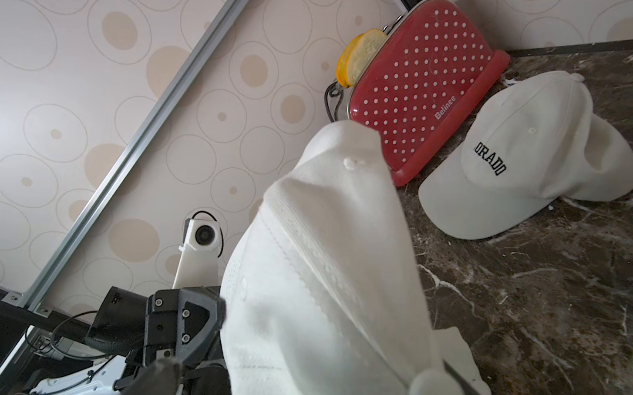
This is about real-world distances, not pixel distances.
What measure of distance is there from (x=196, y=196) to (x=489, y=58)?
24.42 inches

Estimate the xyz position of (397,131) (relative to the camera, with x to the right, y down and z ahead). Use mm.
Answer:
(138, -106, 521)

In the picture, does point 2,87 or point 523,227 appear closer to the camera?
point 523,227

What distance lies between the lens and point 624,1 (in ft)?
1.359

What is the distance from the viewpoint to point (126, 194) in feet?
1.981

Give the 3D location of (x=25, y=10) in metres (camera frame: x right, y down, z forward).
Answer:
(-0.494, -0.295, 0.467)

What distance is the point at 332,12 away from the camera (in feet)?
2.047

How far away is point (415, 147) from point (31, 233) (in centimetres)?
79.0

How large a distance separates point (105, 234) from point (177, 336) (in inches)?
18.80

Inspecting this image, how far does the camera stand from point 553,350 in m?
0.292

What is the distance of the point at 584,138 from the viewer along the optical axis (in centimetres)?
33.6

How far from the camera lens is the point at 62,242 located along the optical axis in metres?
0.568

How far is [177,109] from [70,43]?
0.652ft

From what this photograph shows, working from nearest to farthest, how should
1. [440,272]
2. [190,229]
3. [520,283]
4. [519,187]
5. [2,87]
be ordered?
[190,229], [520,283], [519,187], [440,272], [2,87]

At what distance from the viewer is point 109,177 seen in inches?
22.00

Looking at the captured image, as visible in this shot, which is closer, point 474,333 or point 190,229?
point 190,229

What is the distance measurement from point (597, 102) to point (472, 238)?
0.221 meters

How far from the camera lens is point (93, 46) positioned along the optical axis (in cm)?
51.1

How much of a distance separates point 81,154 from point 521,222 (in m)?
0.753

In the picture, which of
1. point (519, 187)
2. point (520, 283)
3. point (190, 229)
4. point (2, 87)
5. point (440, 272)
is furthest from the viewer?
point (2, 87)

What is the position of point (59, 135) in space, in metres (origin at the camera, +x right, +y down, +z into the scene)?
(-0.499, -0.113, 0.535)

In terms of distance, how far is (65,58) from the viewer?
504mm

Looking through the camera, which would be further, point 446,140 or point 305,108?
point 305,108
